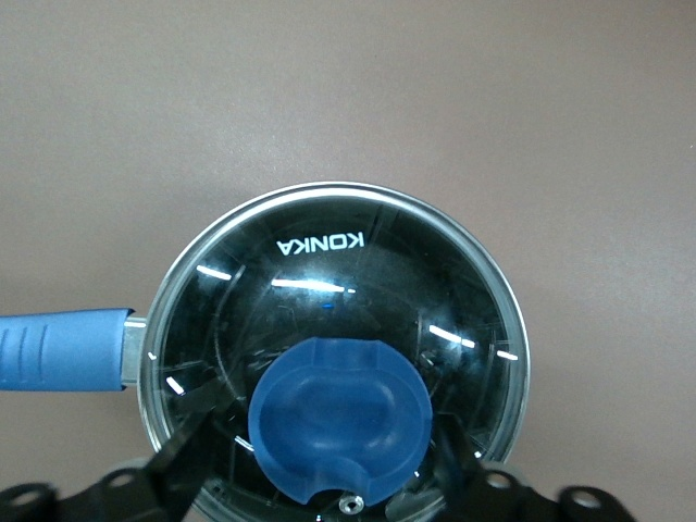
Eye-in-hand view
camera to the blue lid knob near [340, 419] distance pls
5.4 in
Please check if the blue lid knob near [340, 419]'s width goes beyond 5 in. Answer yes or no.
No
